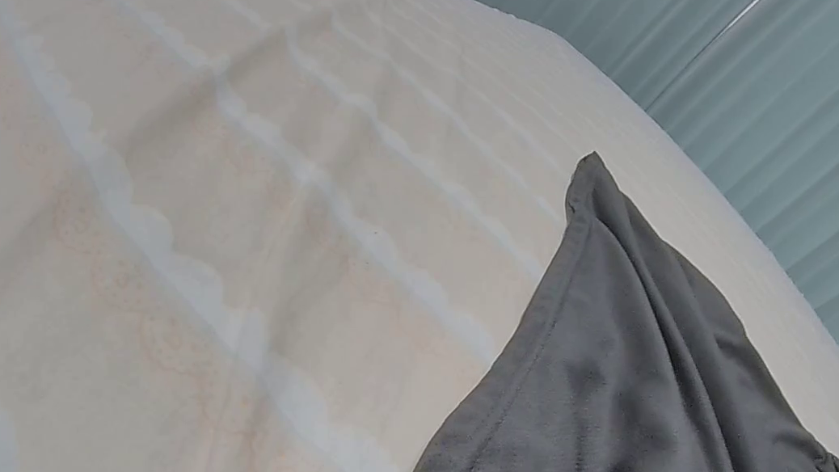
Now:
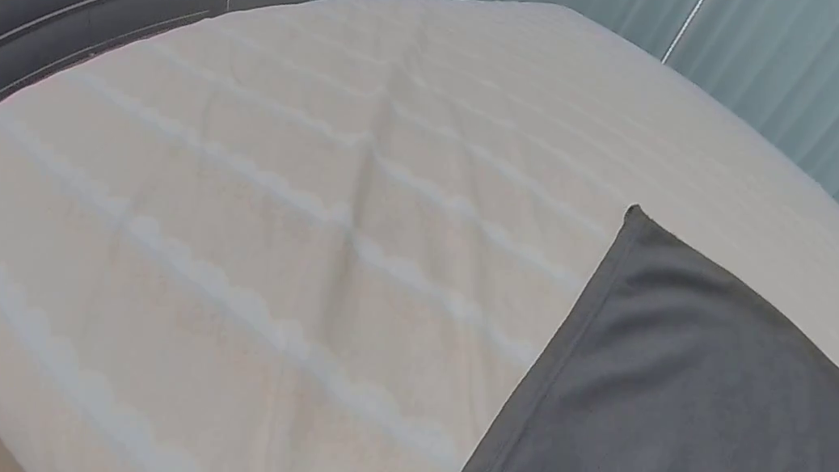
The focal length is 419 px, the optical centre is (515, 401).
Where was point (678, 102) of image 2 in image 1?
[646, 136]
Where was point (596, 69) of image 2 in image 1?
[570, 82]
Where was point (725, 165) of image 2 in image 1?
[679, 194]
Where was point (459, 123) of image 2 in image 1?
[397, 53]
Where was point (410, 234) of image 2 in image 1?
[285, 104]
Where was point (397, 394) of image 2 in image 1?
[175, 226]
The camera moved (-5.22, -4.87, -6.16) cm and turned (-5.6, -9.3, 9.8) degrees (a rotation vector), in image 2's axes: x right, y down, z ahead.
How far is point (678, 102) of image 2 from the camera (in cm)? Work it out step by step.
In image 1: (646, 136)
Lens distortion: too large to triangulate
Depth by eye ≈ 70.6 cm
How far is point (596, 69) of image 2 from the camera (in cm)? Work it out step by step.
In image 1: (570, 82)
Lens distortion: too large to triangulate
Depth by eye ≈ 59.7 cm
